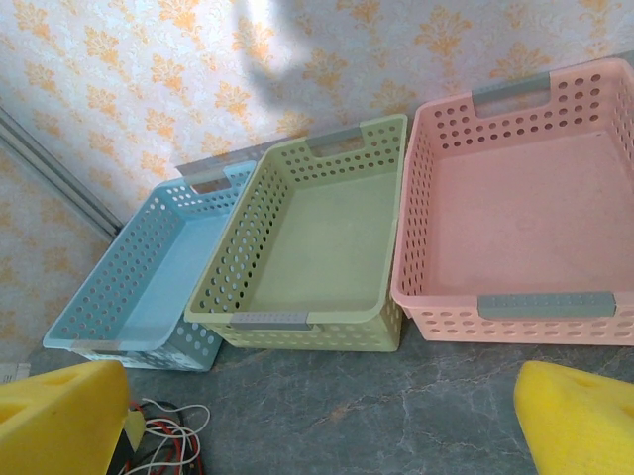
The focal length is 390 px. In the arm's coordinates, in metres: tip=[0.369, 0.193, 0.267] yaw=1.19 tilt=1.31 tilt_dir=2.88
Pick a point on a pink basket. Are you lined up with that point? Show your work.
Pink basket: pixel (516, 237)
Spot straight below the gripper: below the picture
Offset right in the picture ≈ 0.108 m
Offset up in the picture ≈ 0.241 m
Picture right, in the arm's axes = (cos(yaw), sin(yaw)) = (cos(1.19), sin(1.19)) = (0.372, 0.928)
Picture up, in the arm's axes = (-sin(yaw), cos(yaw)) = (-0.928, 0.372)
Move = offset right × picture right + offset up × picture up = 0.108 × (0.372, 0.928) + 0.241 × (-0.928, 0.372) = (-0.183, 0.190) m
New position = tip + move = (0.369, 0.193) + (-0.183, 0.190) = (0.186, 0.383) m
Length of the move = √((-0.183)² + 0.190²) = 0.264 m
Lined up (within 0.02 m)? 0.264 ≥ 0.02, so no
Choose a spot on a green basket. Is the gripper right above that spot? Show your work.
Green basket: pixel (295, 277)
Spot straight below the gripper: below the picture
Offset right in the picture ≈ -0.140 m
Offset up in the picture ≈ 0.272 m
Picture right, in the arm's axes = (cos(yaw), sin(yaw)) = (cos(1.19), sin(1.19)) = (0.372, 0.928)
Picture up, in the arm's axes = (-sin(yaw), cos(yaw)) = (-0.928, 0.372)
Move = offset right × picture right + offset up × picture up = -0.140 × (0.372, 0.928) + 0.272 × (-0.928, 0.372) = (-0.304, -0.029) m
New position = tip + move = (0.369, 0.193) + (-0.304, -0.029) = (0.065, 0.164) m
Length of the move = √((-0.304)² + (-0.029)²) = 0.305 m
Lined up (within 0.02 m)? 0.305 ≥ 0.02, so no
